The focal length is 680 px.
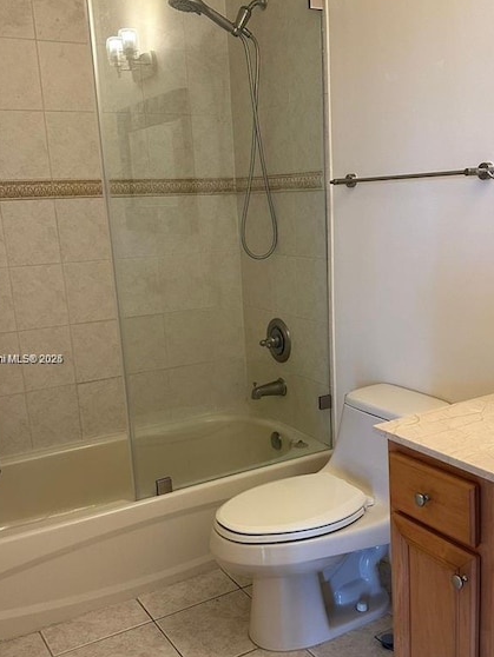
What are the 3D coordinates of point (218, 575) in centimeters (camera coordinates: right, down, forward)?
(-11, 92, 253)

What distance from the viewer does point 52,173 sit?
2.85 metres

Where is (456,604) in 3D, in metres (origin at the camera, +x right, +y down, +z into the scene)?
(0.44, 0.58, 1.40)

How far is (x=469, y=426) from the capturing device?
4.85ft

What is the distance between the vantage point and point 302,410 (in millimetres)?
2803

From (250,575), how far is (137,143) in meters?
1.45

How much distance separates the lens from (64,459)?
292 centimetres

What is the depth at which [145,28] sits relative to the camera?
2335mm

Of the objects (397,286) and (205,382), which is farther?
(205,382)

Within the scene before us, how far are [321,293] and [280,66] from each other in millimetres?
852

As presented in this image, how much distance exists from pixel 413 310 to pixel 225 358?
0.85 metres

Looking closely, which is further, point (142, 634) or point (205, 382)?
point (205, 382)

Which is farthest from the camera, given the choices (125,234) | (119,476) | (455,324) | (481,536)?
(119,476)

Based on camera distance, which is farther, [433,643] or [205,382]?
[205,382]

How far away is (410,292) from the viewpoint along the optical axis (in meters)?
2.21

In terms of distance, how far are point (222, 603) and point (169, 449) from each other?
58cm

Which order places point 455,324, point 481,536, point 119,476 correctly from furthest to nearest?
point 119,476
point 455,324
point 481,536

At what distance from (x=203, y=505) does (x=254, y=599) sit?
1.66 ft

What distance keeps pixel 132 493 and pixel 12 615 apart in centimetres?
55

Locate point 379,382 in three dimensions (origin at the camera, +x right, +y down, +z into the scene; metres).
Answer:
(0.47, 0.19, 2.42)

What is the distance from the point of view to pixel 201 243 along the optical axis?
2.62 metres

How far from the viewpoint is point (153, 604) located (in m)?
2.37

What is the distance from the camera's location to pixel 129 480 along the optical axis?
9.58 ft
